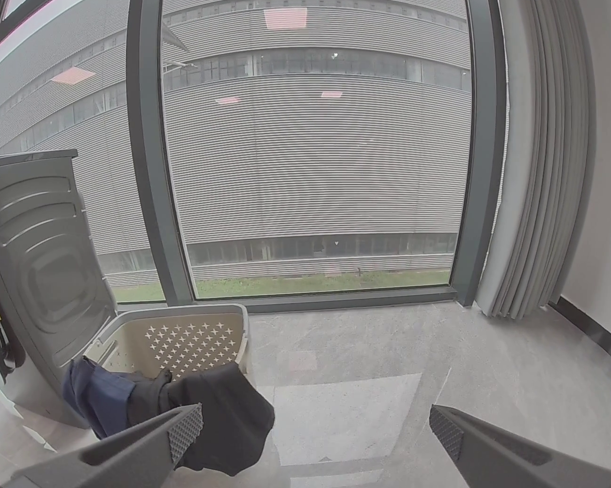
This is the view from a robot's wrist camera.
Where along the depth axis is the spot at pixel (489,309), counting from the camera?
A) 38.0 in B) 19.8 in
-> A
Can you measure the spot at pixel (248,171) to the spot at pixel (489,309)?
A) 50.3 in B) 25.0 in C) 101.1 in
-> A
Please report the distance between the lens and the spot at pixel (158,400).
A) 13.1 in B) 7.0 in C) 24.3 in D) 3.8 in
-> A
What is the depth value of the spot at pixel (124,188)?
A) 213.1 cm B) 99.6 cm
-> B
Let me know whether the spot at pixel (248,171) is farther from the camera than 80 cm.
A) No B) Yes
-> B
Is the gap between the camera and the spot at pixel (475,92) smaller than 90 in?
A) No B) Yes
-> B
